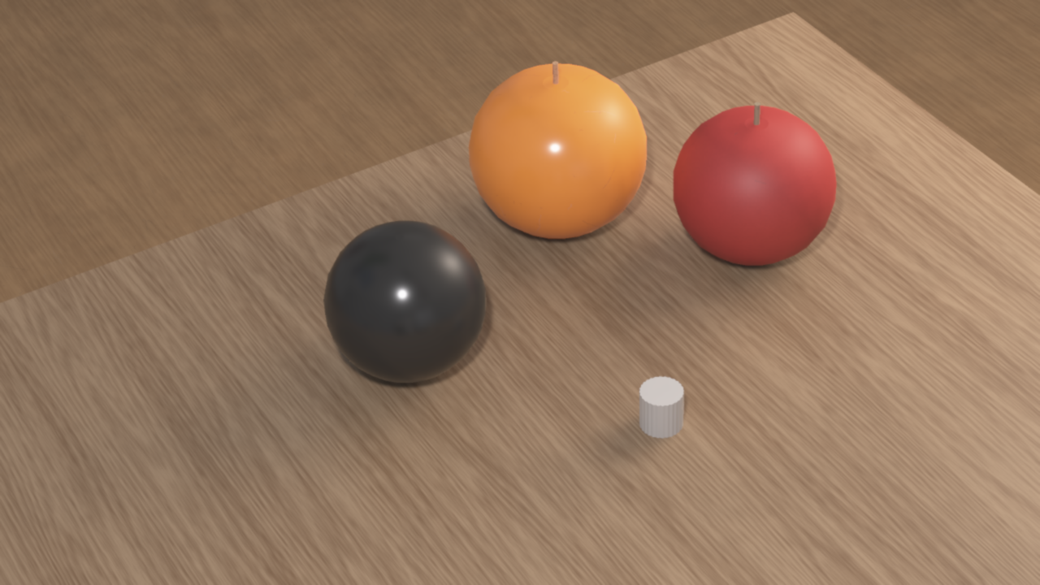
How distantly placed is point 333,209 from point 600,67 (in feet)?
4.364

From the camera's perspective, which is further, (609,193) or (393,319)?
(609,193)

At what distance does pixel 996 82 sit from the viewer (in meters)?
2.275

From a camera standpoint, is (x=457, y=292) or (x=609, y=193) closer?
(x=457, y=292)

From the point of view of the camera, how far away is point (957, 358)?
92.2cm

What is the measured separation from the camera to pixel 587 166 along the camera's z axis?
94.7 centimetres

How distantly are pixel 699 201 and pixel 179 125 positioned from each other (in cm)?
139.6

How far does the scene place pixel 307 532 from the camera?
856mm

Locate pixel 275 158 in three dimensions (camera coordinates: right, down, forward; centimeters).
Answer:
(-24.4, -13.4, 221.4)

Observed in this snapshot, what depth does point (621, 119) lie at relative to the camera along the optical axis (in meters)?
0.958

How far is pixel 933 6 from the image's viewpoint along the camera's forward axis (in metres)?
2.392

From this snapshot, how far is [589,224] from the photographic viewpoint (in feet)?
3.174

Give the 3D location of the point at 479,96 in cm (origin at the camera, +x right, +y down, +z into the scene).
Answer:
(-4.2, -20.3, 228.8)

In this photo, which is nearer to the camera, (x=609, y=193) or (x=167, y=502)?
(x=167, y=502)

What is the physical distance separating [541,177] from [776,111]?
4.15 inches

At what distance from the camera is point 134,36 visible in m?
2.400
